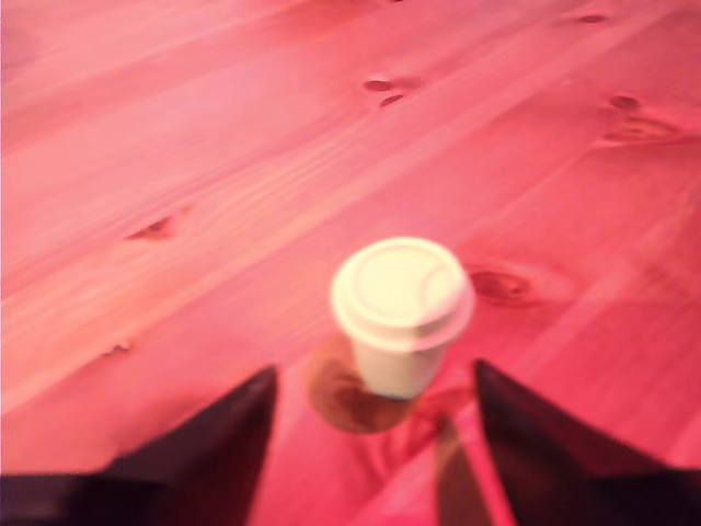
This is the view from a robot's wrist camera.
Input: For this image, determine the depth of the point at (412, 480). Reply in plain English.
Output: In this image, the depth of the point at (412, 480) is roughly 5.2 inches.
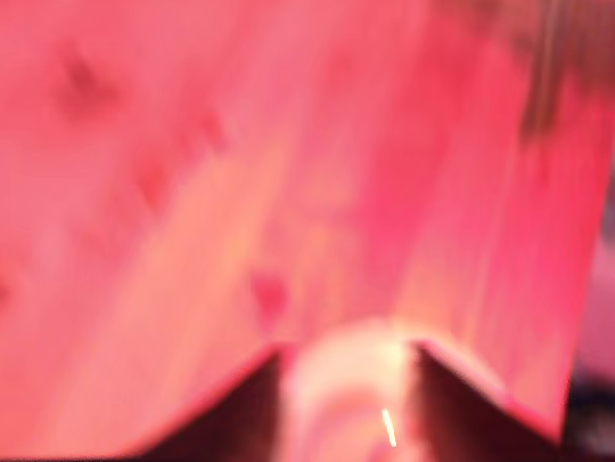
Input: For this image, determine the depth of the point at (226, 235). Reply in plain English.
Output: In this image, the depth of the point at (226, 235) is roughly 11.4 inches.
